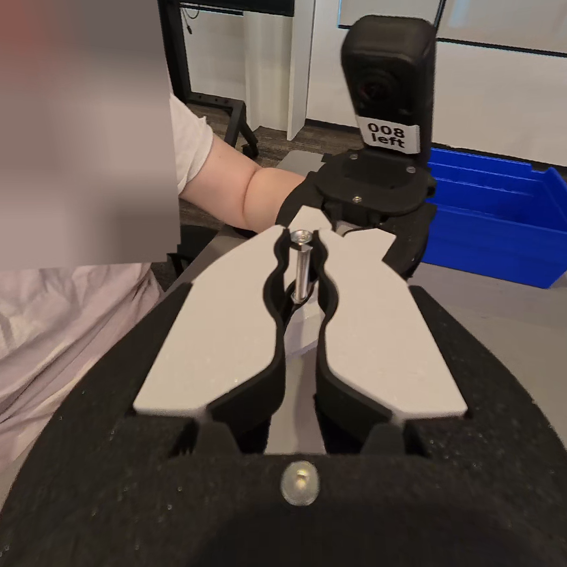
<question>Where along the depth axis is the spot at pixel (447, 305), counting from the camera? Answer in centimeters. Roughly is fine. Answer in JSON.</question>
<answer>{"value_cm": 43}</answer>
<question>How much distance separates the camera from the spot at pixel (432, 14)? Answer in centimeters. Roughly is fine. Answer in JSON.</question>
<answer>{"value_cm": 206}</answer>
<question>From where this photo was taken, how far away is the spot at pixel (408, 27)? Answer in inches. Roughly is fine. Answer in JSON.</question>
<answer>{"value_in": 5}</answer>
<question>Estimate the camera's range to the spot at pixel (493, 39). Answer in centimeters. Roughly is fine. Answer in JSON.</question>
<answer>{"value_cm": 205}</answer>
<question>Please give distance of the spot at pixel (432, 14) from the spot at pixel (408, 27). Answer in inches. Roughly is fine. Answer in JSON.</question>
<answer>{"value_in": 110}</answer>
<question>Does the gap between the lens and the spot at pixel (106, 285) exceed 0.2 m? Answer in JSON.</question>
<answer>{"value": true}</answer>
